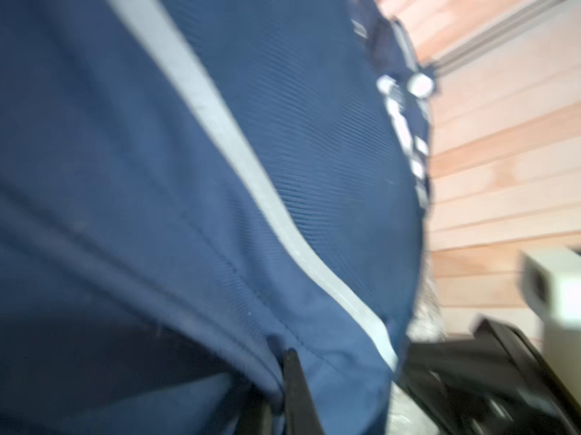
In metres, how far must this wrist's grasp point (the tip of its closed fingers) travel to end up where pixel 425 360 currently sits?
0.130

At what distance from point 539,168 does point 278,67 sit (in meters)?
0.748

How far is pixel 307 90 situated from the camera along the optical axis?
0.090 meters

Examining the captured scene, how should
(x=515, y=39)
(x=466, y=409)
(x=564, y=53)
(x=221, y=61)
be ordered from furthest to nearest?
(x=515, y=39) → (x=564, y=53) → (x=466, y=409) → (x=221, y=61)

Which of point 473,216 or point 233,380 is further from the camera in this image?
point 473,216

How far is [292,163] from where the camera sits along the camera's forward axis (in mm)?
84

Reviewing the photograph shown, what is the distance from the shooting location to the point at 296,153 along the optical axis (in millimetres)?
85

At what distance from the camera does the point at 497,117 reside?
626 millimetres

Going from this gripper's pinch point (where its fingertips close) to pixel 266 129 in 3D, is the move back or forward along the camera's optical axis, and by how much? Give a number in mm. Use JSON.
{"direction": "back", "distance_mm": 18}

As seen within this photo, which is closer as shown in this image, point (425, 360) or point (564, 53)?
point (425, 360)

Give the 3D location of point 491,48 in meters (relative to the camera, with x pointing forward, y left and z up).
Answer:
(0.634, -0.486, 0.384)

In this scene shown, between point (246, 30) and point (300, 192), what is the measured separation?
4.8 cm

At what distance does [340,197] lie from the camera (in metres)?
0.108

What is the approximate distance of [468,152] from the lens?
2.166ft

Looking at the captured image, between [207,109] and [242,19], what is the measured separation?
3.0 cm

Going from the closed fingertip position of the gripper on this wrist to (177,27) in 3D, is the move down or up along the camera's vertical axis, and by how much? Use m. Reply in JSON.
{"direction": "up", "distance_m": 0.093}

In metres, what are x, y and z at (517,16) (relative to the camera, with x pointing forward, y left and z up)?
(0.587, -0.504, 0.420)

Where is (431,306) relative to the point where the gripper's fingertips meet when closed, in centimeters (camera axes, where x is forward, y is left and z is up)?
(46.6, -31.8, -13.4)

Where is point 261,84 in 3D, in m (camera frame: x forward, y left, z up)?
(0.072, 0.009, 0.036)

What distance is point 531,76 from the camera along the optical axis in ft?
1.940

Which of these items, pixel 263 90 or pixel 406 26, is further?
pixel 406 26

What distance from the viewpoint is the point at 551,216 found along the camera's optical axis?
56.2 cm

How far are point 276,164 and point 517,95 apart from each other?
78.7 centimetres

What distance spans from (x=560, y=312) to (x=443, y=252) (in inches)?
24.32

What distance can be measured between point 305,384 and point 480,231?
2.401 ft

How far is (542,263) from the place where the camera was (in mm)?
140

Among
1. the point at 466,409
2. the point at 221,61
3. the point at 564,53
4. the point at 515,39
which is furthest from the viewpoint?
the point at 515,39
